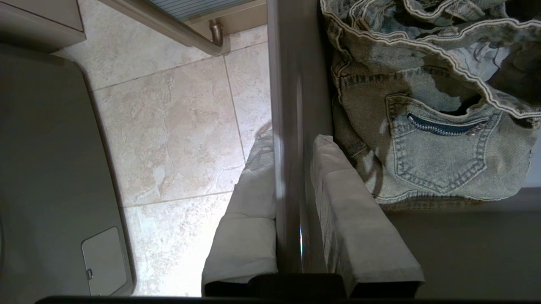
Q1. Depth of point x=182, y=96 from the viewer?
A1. 74.5 centimetres

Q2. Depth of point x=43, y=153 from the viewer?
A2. 62.5 centimetres

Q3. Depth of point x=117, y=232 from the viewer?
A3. 79.3 centimetres

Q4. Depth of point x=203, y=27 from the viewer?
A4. 60.7 centimetres

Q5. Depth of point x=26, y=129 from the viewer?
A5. 59.7 centimetres

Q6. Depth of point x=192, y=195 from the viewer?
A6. 76.0 centimetres

